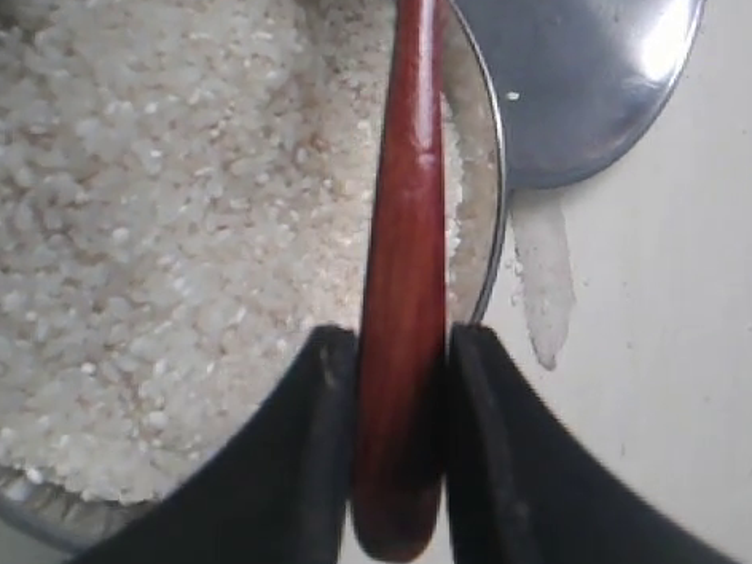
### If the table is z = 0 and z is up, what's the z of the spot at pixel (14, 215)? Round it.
6 cm

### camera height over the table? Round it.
21 cm

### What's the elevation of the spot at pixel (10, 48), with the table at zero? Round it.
6 cm

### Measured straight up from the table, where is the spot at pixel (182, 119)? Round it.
6 cm

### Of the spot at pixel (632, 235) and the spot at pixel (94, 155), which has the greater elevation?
The spot at pixel (94, 155)

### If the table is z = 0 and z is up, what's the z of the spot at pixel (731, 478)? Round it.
0 cm

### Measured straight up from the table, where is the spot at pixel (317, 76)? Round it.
5 cm

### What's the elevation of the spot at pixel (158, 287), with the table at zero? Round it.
6 cm

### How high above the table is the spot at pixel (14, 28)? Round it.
6 cm

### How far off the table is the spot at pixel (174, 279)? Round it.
6 cm

